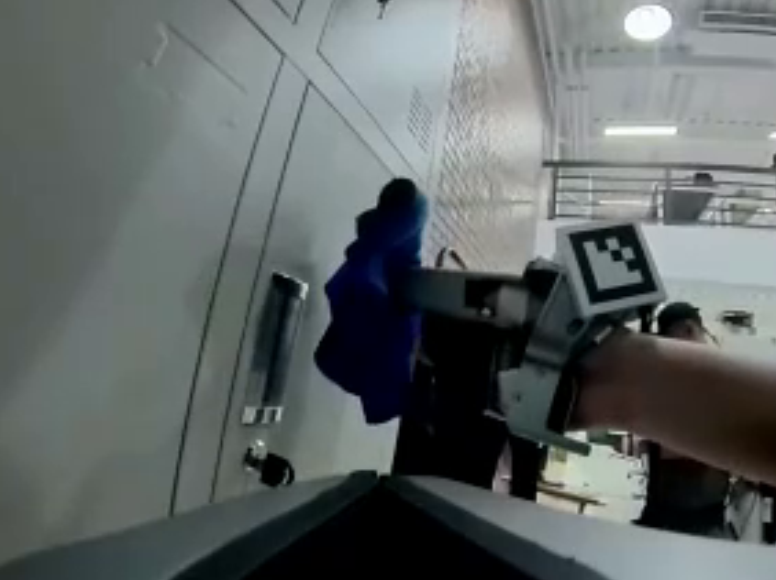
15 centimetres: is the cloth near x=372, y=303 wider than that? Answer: Nope
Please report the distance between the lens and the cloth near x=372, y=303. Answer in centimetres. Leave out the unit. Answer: 28.2
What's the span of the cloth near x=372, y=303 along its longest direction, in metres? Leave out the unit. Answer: 0.159
